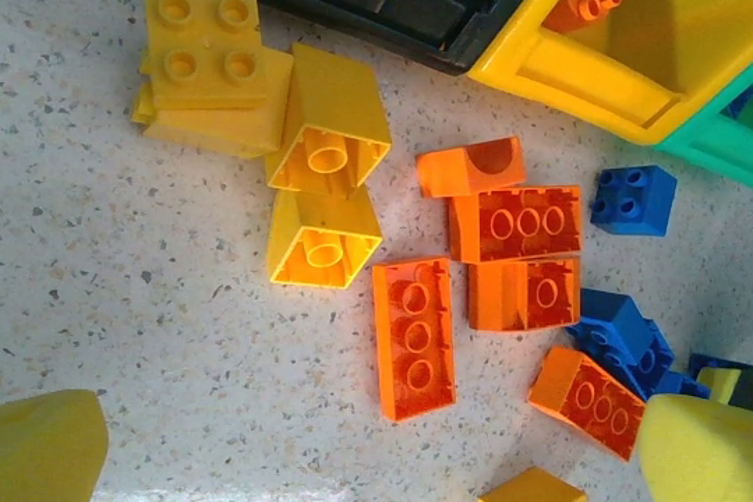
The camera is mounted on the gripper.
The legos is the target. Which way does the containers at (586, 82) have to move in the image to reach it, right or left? left
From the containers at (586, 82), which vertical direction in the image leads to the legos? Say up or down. down
